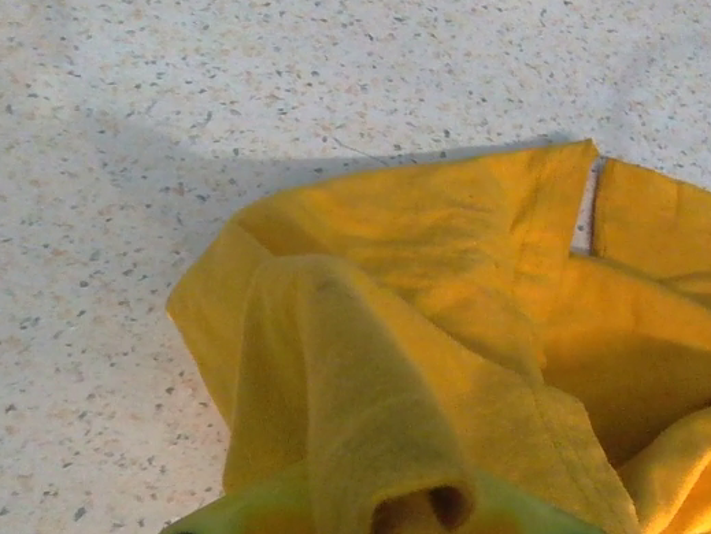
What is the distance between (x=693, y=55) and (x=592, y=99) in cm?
8.4

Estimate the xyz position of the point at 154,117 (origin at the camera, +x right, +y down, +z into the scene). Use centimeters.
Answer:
(-8.5, -6.4, 23.0)

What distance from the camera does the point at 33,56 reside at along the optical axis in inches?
8.96

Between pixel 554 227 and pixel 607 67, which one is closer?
pixel 554 227

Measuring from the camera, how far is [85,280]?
0.672ft

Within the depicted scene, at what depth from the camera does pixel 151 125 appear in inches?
9.00

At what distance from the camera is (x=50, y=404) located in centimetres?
19.0

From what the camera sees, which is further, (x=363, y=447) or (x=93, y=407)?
(x=93, y=407)

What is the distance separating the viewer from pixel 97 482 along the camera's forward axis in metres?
0.185

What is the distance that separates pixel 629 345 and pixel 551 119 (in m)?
0.119

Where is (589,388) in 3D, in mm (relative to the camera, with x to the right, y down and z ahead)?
(102, 53, 227)

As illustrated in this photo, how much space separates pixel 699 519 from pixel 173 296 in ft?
0.691

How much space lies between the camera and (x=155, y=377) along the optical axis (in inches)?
7.84

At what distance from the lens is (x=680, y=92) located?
295mm

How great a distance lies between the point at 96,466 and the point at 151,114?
142 mm

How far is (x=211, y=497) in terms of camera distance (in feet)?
0.624

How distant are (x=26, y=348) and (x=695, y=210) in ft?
1.013

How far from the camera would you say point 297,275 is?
121mm

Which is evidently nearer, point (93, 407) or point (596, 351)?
point (93, 407)

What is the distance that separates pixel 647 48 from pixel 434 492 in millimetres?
317

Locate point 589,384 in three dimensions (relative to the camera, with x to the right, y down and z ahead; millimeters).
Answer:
(103, 51, 228)

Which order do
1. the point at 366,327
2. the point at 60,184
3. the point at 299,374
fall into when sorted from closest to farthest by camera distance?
the point at 366,327 → the point at 299,374 → the point at 60,184

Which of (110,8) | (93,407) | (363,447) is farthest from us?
(110,8)
